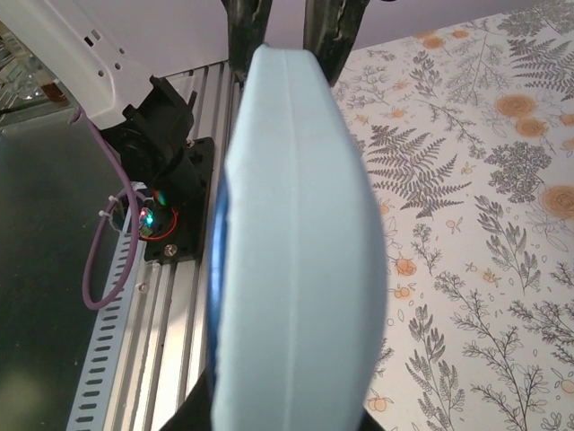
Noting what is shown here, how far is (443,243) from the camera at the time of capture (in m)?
0.38

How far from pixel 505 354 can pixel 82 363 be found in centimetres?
39.0

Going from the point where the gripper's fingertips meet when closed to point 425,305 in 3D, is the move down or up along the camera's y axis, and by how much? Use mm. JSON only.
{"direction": "down", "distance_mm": 44}

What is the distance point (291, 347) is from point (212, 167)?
1.567 ft

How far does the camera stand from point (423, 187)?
422 millimetres

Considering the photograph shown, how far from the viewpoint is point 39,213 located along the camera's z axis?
1.792 feet

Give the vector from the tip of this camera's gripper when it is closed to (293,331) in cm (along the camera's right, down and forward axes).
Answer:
(0.4, -2.0, -4.7)

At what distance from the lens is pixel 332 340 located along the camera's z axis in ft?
0.16

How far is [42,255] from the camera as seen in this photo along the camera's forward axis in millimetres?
490

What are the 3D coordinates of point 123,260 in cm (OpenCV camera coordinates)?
(-19.7, 5.5, 45.3)

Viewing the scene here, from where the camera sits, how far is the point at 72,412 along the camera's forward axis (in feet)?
1.16

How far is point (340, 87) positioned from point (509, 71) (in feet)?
0.70

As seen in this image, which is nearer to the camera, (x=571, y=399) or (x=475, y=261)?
(x=571, y=399)

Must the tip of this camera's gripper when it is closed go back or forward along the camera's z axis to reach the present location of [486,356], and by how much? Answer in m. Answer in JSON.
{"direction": "forward", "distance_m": 0.213}

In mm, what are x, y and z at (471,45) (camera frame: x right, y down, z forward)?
(257, -238, 551)

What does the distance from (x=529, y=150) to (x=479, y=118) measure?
0.07 meters

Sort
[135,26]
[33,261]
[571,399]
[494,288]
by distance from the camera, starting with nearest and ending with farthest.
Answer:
[571,399]
[494,288]
[33,261]
[135,26]

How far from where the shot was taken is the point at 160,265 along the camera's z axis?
1.434 feet

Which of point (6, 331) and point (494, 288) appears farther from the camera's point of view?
point (6, 331)

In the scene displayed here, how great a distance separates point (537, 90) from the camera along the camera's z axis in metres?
0.47

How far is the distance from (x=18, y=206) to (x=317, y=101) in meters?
0.66

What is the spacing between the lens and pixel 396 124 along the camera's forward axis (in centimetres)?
48.9

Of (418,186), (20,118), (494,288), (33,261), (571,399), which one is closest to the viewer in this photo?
(571,399)

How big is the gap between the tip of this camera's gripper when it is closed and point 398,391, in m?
0.25

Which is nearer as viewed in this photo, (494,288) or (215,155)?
(494,288)

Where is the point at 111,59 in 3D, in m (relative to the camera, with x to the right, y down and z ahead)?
(-0.157, -0.139, 0.335)

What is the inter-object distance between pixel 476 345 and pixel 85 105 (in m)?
0.40
